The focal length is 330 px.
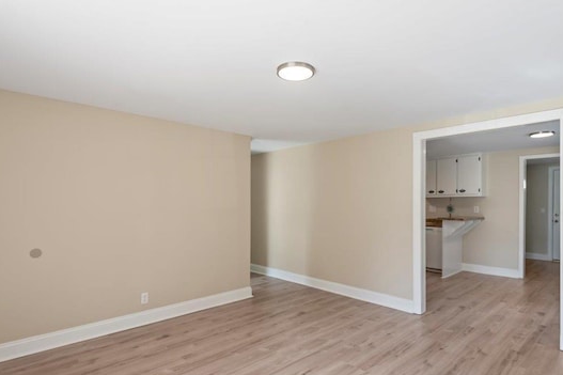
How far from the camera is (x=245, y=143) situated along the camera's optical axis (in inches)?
187

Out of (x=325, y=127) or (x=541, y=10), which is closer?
(x=541, y=10)

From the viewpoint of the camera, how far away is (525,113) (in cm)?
319

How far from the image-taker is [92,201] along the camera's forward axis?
3.34 m

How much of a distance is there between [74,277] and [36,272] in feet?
1.00

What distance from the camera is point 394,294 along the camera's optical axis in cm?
412

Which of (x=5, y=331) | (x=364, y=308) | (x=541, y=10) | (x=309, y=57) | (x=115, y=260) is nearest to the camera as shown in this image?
(x=541, y=10)

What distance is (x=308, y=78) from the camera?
8.42ft

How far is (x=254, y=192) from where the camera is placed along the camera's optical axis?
20.9ft

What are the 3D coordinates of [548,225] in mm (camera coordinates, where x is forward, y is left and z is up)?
(7124, -5929, -862)

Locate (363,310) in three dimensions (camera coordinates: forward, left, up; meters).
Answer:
(4.02, -1.04, -1.55)

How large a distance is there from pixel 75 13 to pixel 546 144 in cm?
648

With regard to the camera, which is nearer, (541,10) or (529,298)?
(541,10)

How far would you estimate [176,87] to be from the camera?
2.83 m

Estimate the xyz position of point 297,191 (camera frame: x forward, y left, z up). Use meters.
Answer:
(5.56, -0.28, -0.08)

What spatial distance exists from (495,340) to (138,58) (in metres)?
3.96

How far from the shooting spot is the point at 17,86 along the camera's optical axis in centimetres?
282

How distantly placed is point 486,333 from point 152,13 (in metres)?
3.97

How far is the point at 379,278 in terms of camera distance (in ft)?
14.1

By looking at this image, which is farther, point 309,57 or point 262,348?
point 262,348

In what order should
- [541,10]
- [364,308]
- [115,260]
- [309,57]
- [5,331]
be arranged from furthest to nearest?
[364,308] → [115,260] → [5,331] → [309,57] → [541,10]

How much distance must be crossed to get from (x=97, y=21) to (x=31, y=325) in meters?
2.71

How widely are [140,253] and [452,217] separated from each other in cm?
563
